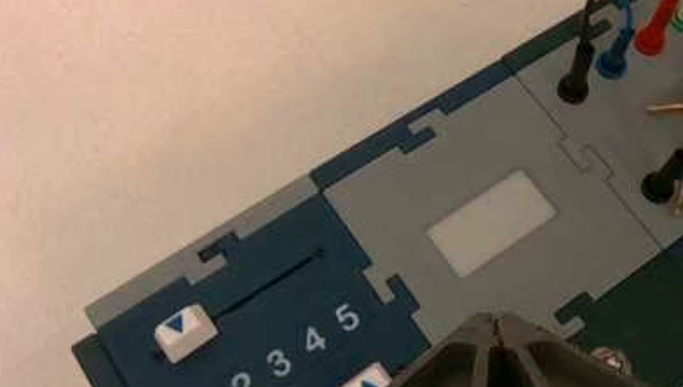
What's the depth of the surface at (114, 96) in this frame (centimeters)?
43.5 cm or so.

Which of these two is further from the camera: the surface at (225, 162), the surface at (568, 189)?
That's the surface at (225, 162).

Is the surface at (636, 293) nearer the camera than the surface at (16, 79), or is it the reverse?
Looks like the surface at (636, 293).

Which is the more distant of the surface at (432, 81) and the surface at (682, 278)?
The surface at (432, 81) is deeper.

